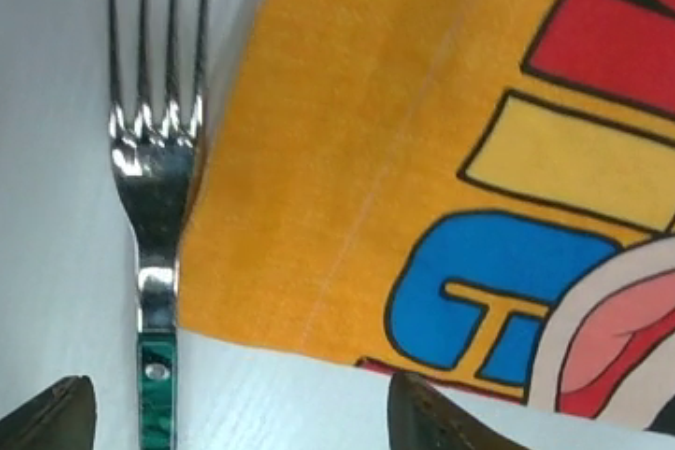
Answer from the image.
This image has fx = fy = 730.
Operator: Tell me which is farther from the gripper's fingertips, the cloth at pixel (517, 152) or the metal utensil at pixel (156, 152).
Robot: cloth
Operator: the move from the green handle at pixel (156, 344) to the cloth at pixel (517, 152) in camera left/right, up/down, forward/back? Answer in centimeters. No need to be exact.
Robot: right: 10, up: 5 and back: 2
